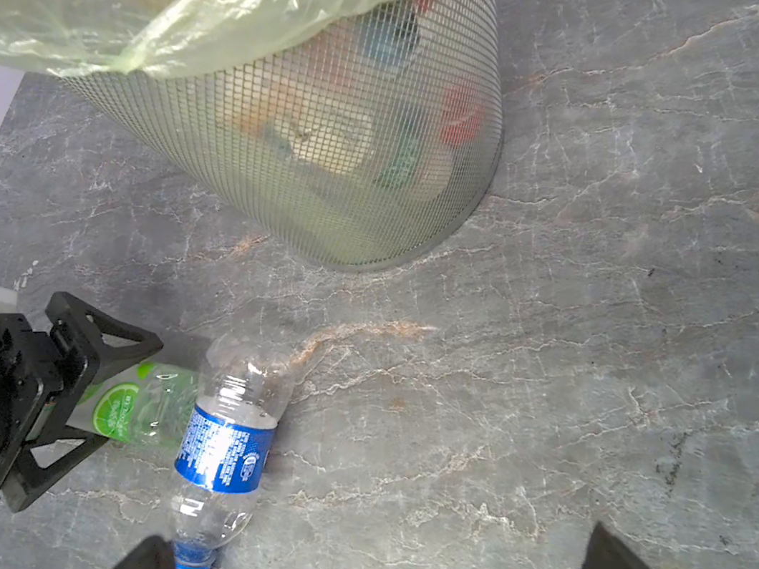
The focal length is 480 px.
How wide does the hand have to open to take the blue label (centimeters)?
5.4 cm
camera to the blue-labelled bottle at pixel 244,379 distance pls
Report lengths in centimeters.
31.8 cm
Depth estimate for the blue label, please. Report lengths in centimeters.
30.7 cm
